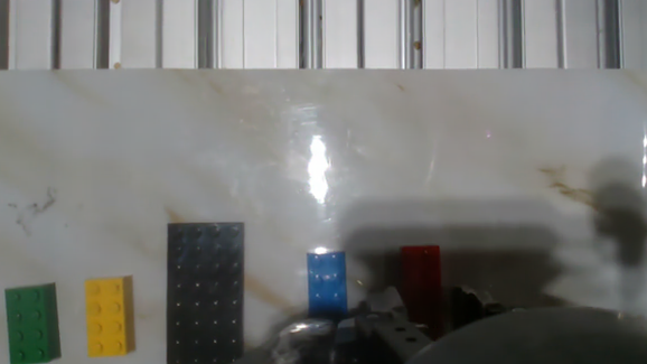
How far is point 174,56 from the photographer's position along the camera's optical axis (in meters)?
0.23

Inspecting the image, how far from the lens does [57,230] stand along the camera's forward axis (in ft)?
0.73

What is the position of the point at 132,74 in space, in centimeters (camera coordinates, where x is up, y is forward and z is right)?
(4.7, 22.8, -8.4)

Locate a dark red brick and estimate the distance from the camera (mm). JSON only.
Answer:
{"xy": [422, 288], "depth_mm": 213}

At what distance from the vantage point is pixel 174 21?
0.23 metres

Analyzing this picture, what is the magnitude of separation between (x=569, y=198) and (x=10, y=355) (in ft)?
0.81

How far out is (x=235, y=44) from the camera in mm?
229

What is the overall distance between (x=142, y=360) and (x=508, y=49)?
21.1cm

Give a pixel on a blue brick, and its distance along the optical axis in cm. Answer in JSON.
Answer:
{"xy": [328, 283], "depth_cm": 21.6}

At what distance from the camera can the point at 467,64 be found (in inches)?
8.96

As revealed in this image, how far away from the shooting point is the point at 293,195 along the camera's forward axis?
0.734 ft

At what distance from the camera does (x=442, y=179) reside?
0.22 metres

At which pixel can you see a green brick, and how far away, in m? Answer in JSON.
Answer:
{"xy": [31, 324], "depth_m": 0.215}

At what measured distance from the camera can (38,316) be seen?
0.21 metres

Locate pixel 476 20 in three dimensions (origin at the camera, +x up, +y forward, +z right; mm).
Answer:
(73, 228, 69)

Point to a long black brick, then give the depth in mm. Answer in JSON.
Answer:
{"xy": [205, 296], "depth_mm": 220}

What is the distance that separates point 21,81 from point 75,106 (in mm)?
26

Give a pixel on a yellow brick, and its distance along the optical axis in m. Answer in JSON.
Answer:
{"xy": [108, 316], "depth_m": 0.215}

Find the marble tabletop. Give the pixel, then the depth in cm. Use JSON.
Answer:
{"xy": [444, 151], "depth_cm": 22.4}

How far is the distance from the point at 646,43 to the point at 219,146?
198mm
